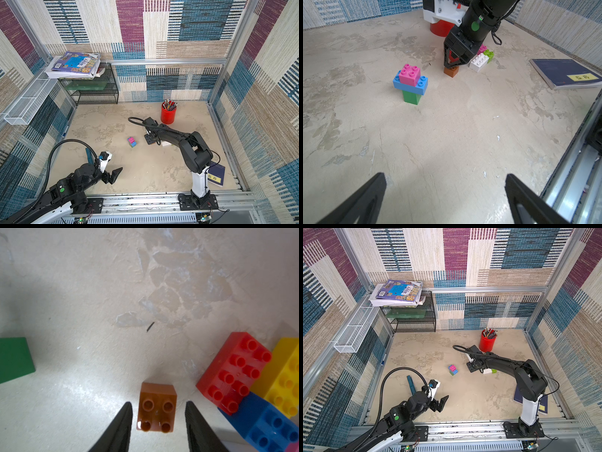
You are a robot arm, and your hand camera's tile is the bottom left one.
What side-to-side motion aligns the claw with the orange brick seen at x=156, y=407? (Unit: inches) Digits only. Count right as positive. -0.1
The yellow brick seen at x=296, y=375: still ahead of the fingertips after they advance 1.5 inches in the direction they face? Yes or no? No
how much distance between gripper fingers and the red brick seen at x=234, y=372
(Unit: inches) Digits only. 2.8
